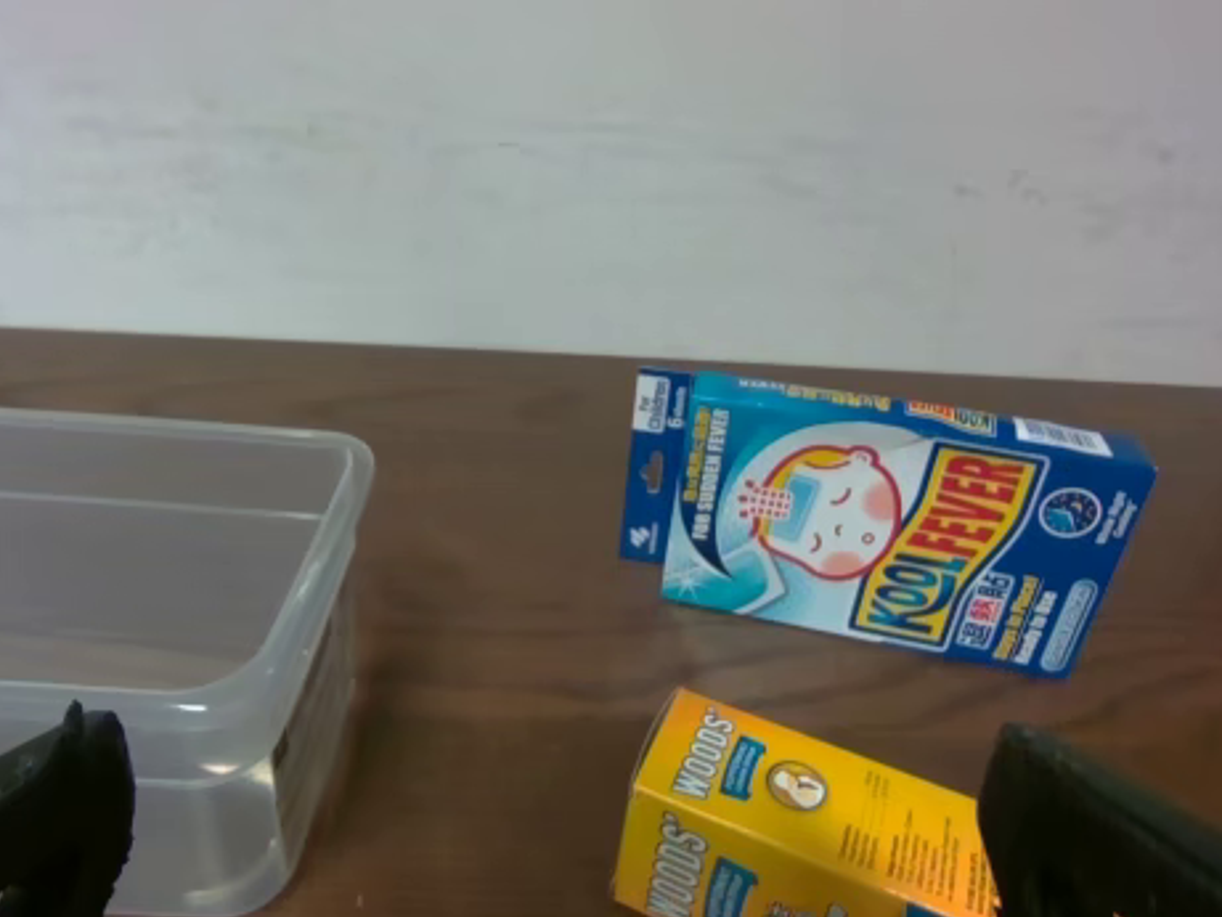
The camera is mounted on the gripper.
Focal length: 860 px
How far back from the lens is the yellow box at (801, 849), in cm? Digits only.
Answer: 21.4
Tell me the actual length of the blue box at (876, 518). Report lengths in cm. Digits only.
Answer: 19.3
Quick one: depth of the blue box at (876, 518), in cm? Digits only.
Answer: 34.3
